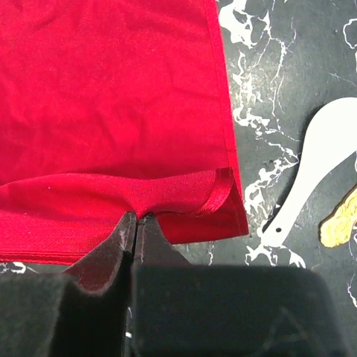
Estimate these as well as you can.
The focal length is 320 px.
whats closer to the camera the point at x=124, y=298 or the point at x=303, y=21
Answer in JSON.
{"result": "point at x=124, y=298"}
Need depth of the white spoon at x=323, y=160 from the camera. Measure in millimetres. Answer in JSON.
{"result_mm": 275}
Of the point at x=53, y=289 and the point at x=271, y=239, which sits deeper in the scene? Answer in JSON.
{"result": "point at x=271, y=239"}
How much distance separates the camera from the point at x=288, y=191? Measure in millimetres. Answer in JSON.
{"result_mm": 290}
camera to the point at x=47, y=115 distance pls
Measure in millimetres. Answer in JSON.
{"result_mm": 290}
Find the real distance, not the image one, between the white spoon at x=323, y=160 and the point at x=303, y=21. Measure in millimetres. Answer in JSON.
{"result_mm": 113}
Where along the depth axis is the point at x=184, y=100, counting from the camera? Measure in millimetres. Answer in JSON.
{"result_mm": 281}
